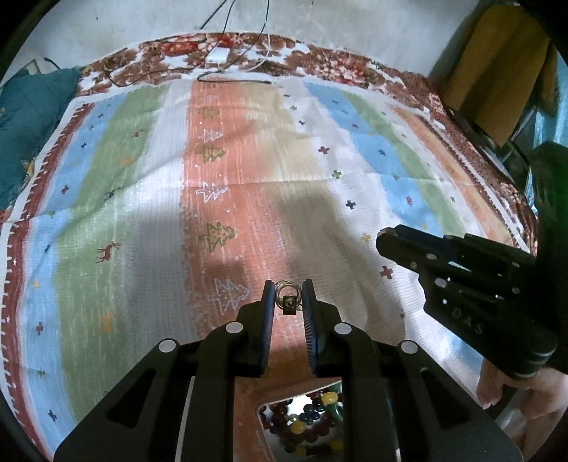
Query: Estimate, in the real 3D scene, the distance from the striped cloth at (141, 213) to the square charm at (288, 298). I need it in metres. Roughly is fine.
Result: 0.22 m
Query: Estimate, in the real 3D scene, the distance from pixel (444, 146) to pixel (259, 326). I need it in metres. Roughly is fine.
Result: 0.89 m
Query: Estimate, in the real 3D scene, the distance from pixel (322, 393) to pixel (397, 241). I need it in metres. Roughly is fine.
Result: 0.15 m
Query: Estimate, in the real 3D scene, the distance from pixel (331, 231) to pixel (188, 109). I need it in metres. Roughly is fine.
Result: 0.36 m
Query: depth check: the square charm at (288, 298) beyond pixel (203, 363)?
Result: yes
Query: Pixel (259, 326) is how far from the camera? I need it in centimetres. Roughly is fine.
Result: 8 cm
